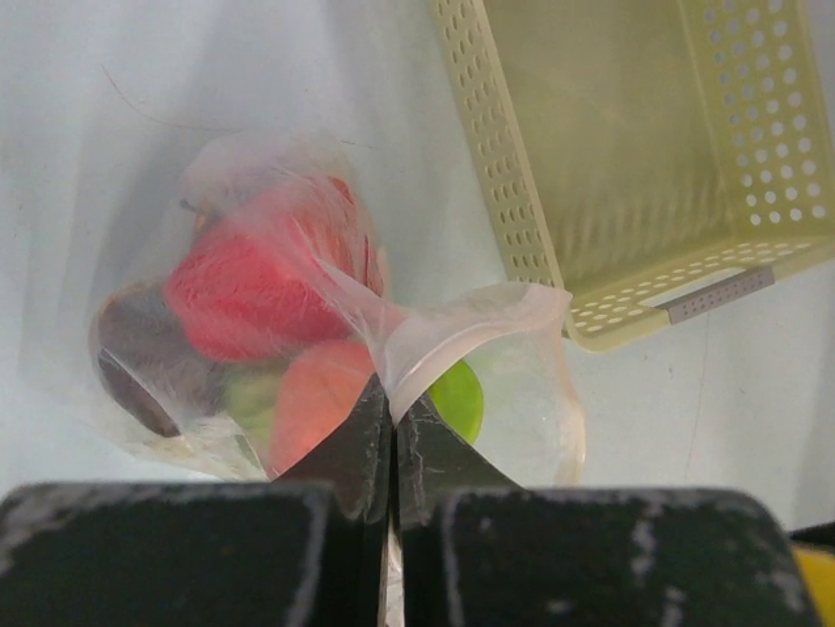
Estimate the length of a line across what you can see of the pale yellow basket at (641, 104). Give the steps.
Real size: about 21.8 cm
Edge pixels: (483, 184), (821, 92)
Size in pixels = sqrt((821 - 483)^2 + (184 - 92)^2) = 350 px
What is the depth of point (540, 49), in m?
0.388
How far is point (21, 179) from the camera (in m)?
0.319
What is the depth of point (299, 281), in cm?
23.2
